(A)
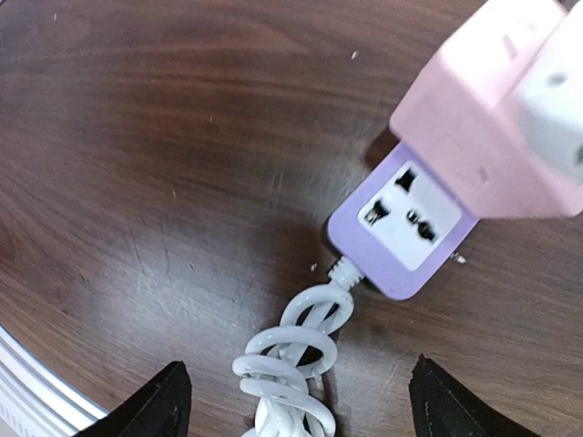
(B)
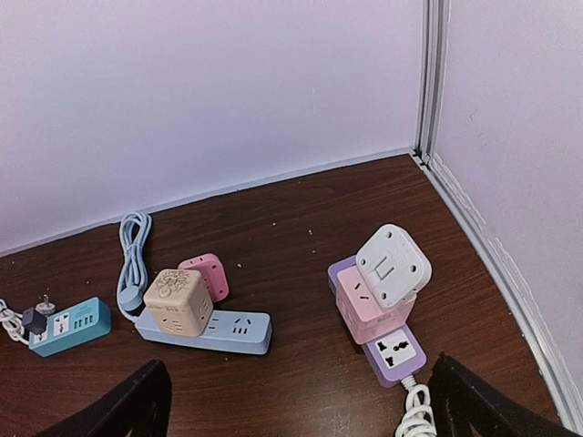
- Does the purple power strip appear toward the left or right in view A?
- right
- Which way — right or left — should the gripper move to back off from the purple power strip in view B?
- left
